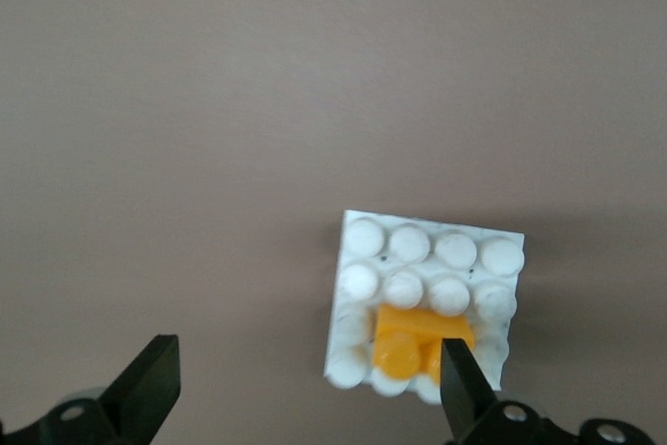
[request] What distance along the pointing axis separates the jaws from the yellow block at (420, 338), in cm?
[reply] The remaining forward travel before the fingers are even with the yellow block at (420, 338) is 11.5 cm.
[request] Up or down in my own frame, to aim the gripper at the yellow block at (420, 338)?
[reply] In gripper coordinates, the vertical direction toward the yellow block at (420, 338) is down.
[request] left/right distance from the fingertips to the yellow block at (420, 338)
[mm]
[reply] In the left-right direction, the yellow block at (420, 338) is displaced from the claw by 62 mm right.
